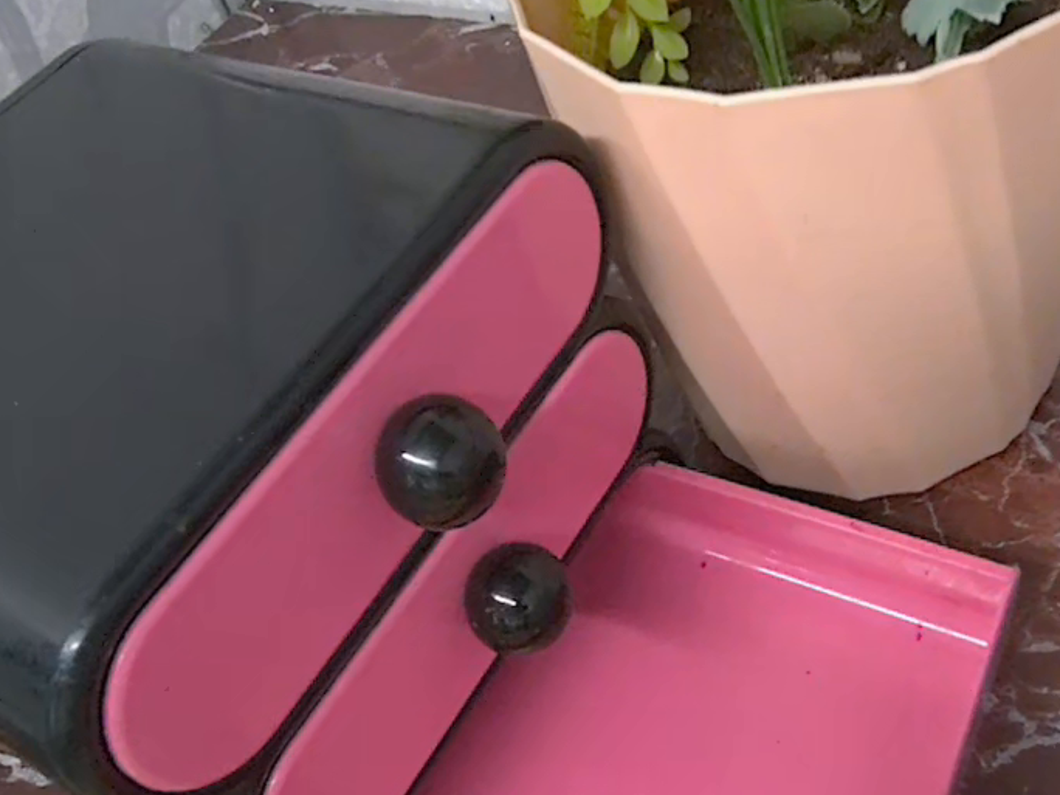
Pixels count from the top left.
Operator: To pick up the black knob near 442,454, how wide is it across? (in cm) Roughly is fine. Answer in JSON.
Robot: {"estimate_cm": 3}
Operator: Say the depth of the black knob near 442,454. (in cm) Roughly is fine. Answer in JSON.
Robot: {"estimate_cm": 24}
